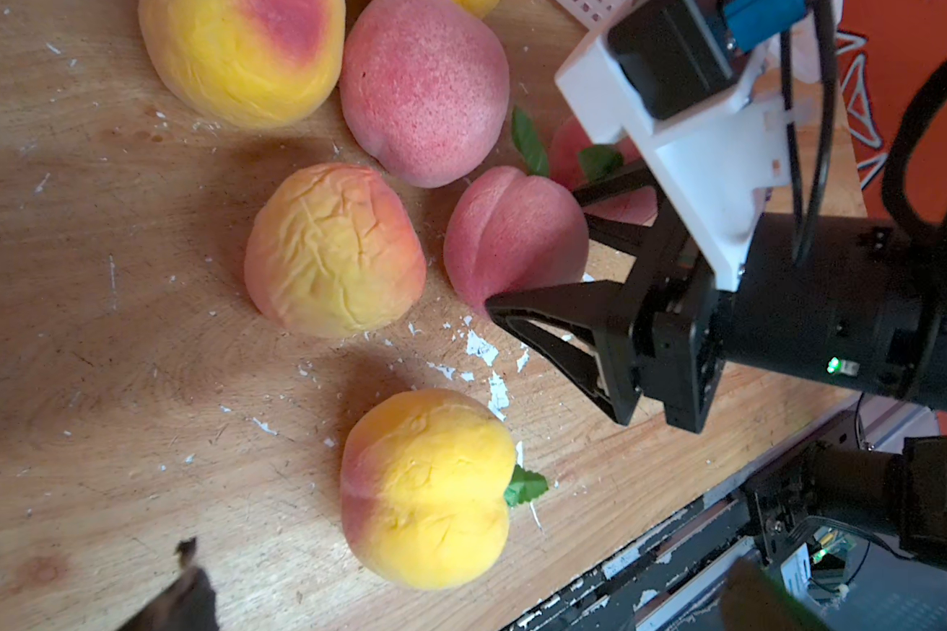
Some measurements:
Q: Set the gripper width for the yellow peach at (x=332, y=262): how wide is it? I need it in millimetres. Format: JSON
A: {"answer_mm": 69}
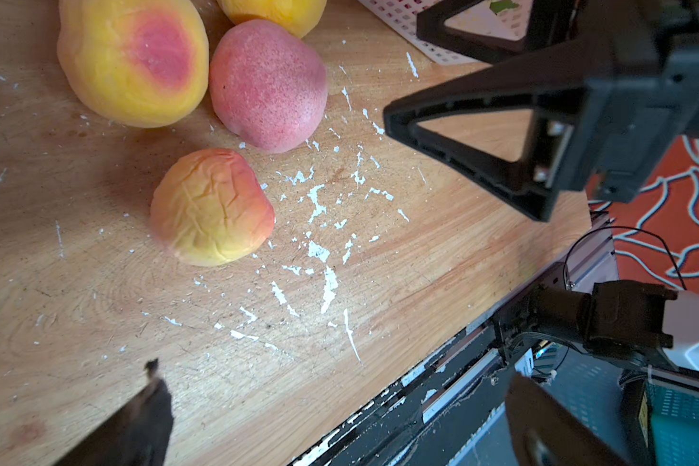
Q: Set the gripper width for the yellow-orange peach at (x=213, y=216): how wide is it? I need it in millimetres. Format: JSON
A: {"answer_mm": 65}
